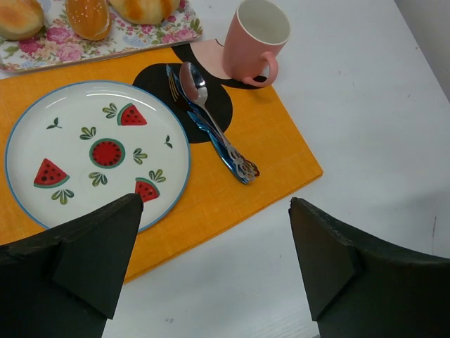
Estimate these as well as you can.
**Question:** Quick check: fingertips to the plate at (94, 142), along the approach axis, how far? Give it in mm. Leave out the unit.
**Answer:** 161

**Question:** Say whether the bread at (21, 15) is less than 210 mm from the pincer tips.
**Answer:** no

**Question:** The plate at (94, 142), left of the hand or right of it?
**Answer:** left

